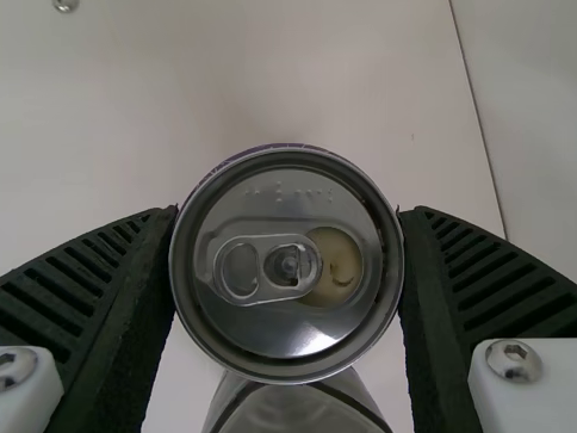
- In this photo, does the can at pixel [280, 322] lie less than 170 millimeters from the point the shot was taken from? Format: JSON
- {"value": true}
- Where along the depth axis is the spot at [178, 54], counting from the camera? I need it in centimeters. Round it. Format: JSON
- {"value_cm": 27}
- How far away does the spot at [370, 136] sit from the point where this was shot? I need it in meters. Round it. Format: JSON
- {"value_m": 0.28}
